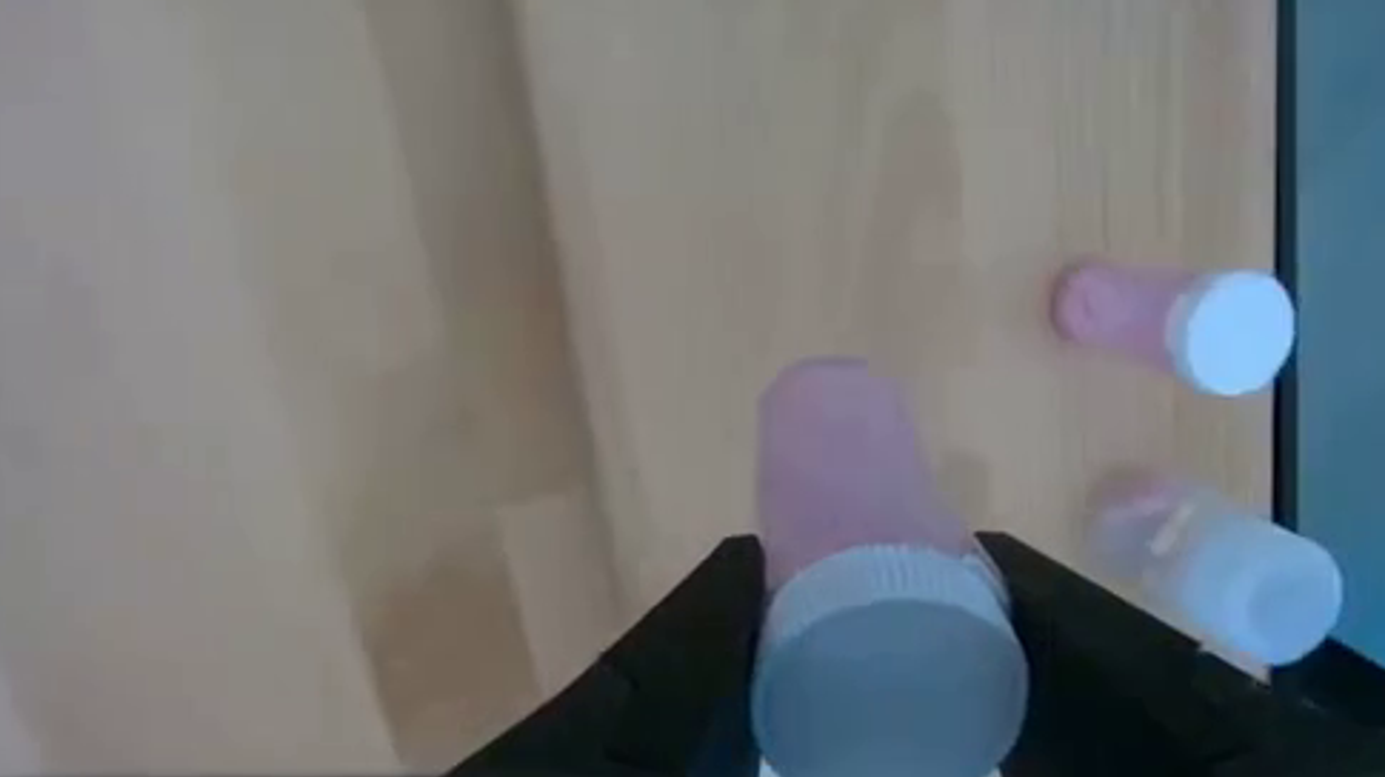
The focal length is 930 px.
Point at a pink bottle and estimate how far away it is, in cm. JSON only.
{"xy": [886, 681], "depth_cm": 8.3}
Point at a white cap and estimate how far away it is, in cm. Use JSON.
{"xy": [1229, 329], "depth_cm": 19.1}
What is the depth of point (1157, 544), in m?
0.246
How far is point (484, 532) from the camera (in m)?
0.280
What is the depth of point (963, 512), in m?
0.260
